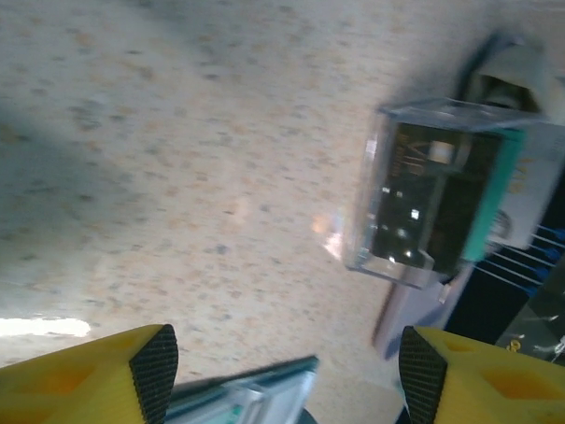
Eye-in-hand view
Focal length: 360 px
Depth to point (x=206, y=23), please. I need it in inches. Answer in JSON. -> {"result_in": 4.3}
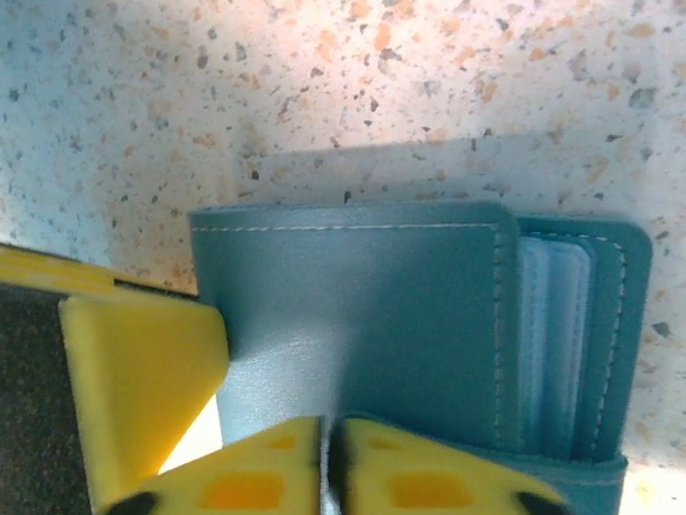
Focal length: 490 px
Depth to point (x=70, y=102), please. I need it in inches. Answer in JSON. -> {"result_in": 4.8}
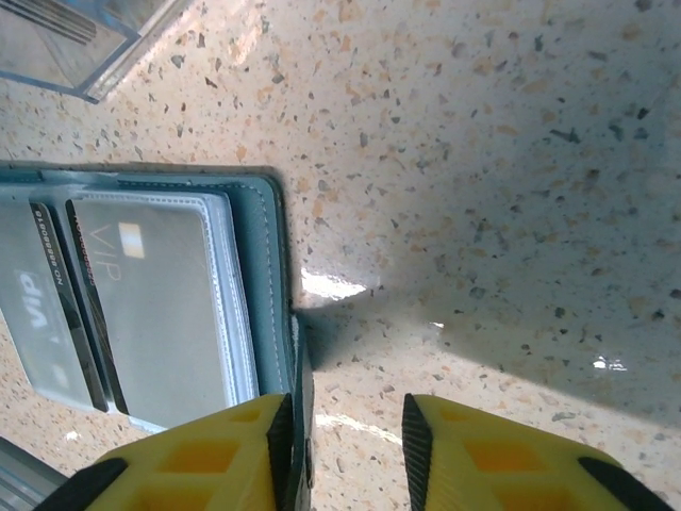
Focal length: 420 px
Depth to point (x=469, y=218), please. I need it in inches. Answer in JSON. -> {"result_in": 3.7}
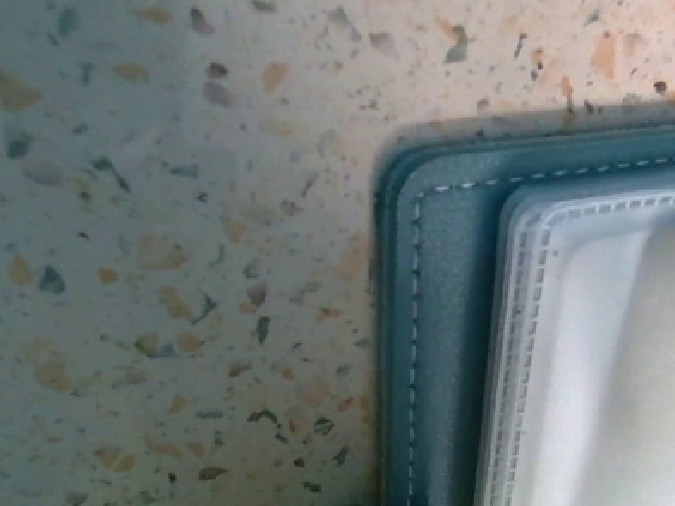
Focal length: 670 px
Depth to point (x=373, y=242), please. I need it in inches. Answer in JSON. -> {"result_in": 2.9}
